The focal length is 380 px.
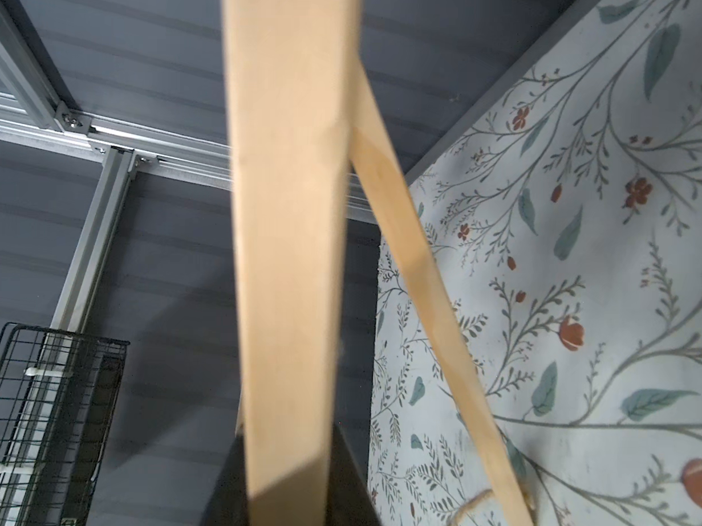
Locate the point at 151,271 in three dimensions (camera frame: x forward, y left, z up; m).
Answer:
(0.465, 0.259, -0.010)

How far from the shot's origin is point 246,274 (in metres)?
0.04

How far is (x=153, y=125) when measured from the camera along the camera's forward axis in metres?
0.45

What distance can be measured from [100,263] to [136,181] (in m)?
0.11

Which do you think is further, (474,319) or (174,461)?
(174,461)

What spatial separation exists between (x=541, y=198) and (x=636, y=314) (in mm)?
89

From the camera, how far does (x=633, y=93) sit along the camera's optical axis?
21.2 centimetres

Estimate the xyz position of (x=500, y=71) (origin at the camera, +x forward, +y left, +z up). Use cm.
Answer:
(33.8, -12.5, 15.5)

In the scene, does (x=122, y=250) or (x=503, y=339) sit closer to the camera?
(x=503, y=339)

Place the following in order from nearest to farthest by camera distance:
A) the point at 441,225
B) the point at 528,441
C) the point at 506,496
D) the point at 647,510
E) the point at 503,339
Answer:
the point at 647,510, the point at 506,496, the point at 528,441, the point at 503,339, the point at 441,225

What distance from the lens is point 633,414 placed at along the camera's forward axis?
0.640 ft

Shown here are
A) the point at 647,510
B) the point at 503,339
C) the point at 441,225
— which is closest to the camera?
the point at 647,510

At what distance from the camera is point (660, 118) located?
7.77 inches

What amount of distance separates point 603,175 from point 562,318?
0.248 ft

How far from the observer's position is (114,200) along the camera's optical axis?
1.475ft

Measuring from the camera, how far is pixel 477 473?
0.933ft

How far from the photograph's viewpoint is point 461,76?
13.64 inches

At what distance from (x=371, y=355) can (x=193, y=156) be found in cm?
34.7

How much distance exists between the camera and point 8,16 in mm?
296

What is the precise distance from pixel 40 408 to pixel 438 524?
40.9 cm

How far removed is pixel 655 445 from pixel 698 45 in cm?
16.2

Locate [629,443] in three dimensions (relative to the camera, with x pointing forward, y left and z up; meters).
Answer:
(0.196, -0.119, -0.072)

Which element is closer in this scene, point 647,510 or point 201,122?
point 647,510
